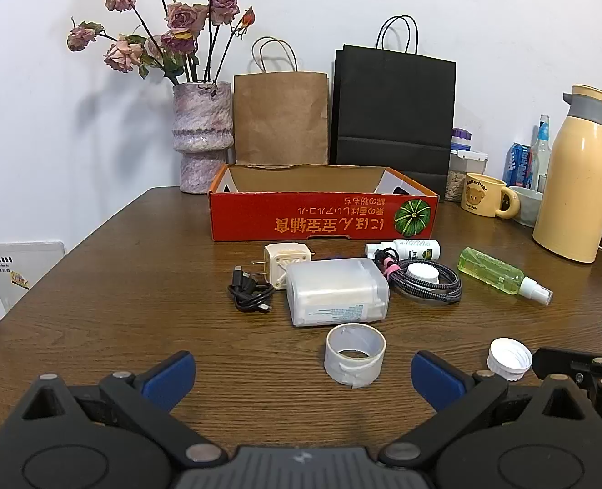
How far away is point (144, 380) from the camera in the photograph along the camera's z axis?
9.5 cm

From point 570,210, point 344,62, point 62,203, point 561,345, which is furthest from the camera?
point 62,203

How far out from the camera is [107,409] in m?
0.077

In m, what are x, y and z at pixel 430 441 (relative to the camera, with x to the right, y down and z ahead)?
(0.028, 0.042, 0.060)

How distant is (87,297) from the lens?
322 millimetres

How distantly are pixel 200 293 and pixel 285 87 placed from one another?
0.522 metres

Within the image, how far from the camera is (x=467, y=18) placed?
0.657 metres

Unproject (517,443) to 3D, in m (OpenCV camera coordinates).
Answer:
(0.045, 0.040, 0.051)

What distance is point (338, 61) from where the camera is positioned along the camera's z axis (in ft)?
2.127

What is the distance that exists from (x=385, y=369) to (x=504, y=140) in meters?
0.831

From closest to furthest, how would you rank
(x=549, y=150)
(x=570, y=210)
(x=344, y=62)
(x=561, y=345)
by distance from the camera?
1. (x=561, y=345)
2. (x=570, y=210)
3. (x=344, y=62)
4. (x=549, y=150)

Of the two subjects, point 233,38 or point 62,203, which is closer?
point 233,38

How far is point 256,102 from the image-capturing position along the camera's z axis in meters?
0.697

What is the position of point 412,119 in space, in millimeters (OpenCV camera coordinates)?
(234, -268, 659)

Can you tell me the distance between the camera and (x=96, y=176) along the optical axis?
0.788 meters

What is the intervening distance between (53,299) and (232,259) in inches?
8.99

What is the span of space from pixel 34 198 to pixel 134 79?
1.578 feet

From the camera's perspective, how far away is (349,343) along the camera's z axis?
0.261 meters

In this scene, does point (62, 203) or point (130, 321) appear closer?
point (130, 321)

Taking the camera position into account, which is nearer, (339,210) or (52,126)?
(339,210)

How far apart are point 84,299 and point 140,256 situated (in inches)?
4.48

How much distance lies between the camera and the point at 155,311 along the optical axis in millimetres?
306

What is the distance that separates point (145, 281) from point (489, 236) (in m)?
0.547
